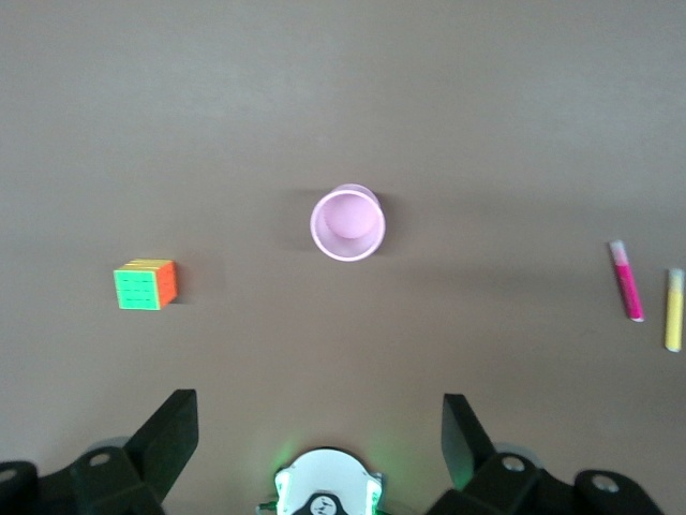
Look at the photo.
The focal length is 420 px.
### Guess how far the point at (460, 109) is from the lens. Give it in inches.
22.0 inches, roughly.

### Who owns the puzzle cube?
I can't tell from the photo who owns the puzzle cube.

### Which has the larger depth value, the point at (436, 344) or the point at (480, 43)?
Farther: the point at (436, 344)

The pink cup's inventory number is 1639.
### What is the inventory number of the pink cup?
The pink cup's inventory number is 1639.

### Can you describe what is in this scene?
A pale pink cup, a colourful puzzle cube and two markers are spread out on a plain grey-brown surface. Black gripper fingers and a white device with a green glow show along the bottom edge.

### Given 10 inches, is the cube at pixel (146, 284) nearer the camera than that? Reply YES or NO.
NO

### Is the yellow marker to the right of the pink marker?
Yes, the yellow marker is to the right of the pink one.

